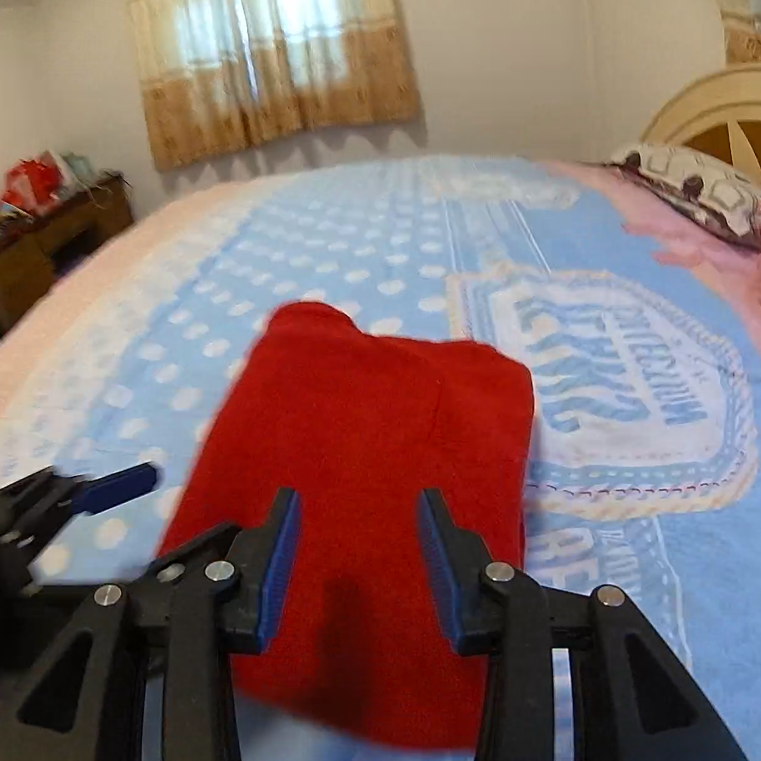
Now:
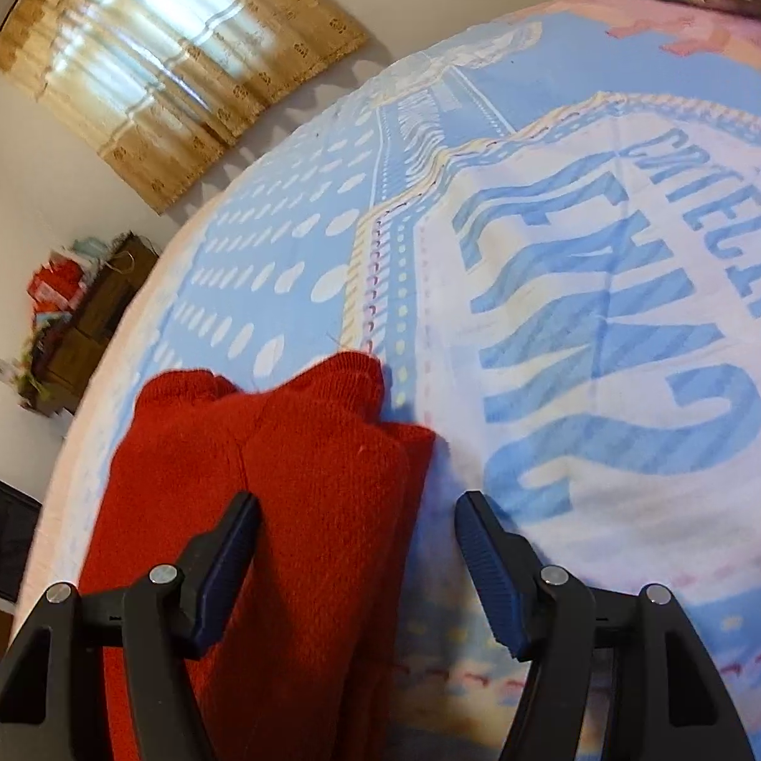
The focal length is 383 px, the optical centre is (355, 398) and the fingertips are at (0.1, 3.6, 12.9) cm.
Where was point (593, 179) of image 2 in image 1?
[591, 315]
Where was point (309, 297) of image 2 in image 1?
[416, 305]
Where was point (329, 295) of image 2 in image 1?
[434, 310]
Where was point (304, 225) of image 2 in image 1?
[394, 257]
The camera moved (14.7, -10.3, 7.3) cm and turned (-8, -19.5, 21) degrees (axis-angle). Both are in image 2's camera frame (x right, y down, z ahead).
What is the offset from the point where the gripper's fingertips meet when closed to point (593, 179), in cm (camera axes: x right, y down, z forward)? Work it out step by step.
Match in image 1: (591, 315)
Lens distortion: too large to triangulate
Depth ≈ 12.3 cm
Right of the camera ≈ 10.5 cm
Down from the camera ≈ -9.6 cm
From the fingertips = (right, down, depth) − fingertips = (10.5, -9.6, 12.3) − (0.1, 3.6, 12.9) = (10.4, -13.2, -0.6) cm
Would closing now pinch that exact spot? no
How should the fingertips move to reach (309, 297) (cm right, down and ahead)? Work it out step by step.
Match in image 1: (416, 305)
Lens distortion: small
With the camera's turn undone = (416, 305) rotated by (8, 19.5, -21) degrees = (510, 188)
Shift in x = 510 − 309 = 201 px
Pixels from centre = 510 − 355 = 155 px
Depth = (focal length × move right − pixels from centre × move ahead) / shift = (383 × 14.7 − 155 × 7.3) / 201 = (5630.1 − 1131.5) / 201 = 4498.6 / 201 = 22.4 cm
Right of the camera ≈ -2.8 cm
Down from the camera ≈ -6.1 cm
From the fingertips = (right, down, depth) − fingertips = (-2.8, -6.1, 22.4) − (0.1, 3.6, 12.9) = (-2.9, -9.7, 9.5) cm
Would closing now pinch that exact spot? no
